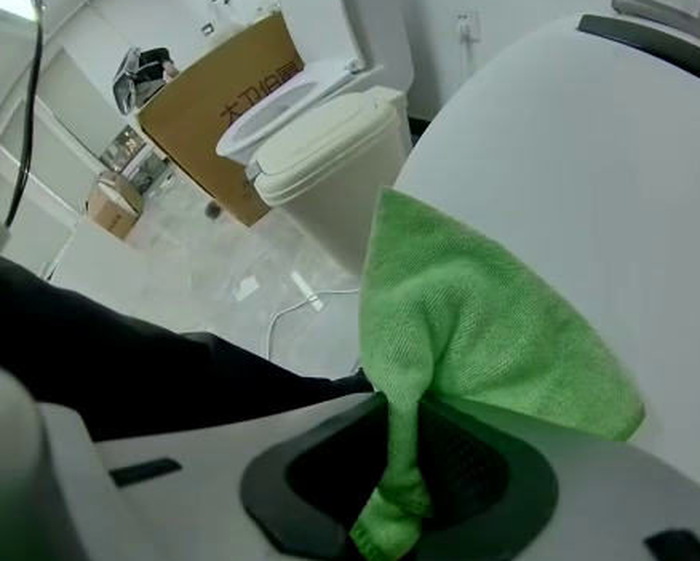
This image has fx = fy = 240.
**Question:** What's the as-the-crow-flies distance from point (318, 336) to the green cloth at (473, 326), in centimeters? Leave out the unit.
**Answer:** 62.8

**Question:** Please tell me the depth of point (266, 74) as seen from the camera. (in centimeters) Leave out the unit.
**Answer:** 74.0

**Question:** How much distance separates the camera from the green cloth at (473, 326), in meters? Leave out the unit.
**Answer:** 0.097

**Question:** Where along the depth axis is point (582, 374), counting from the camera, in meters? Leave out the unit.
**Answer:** 0.076

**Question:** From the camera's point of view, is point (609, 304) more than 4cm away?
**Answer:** yes

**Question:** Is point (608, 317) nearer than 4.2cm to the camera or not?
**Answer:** no

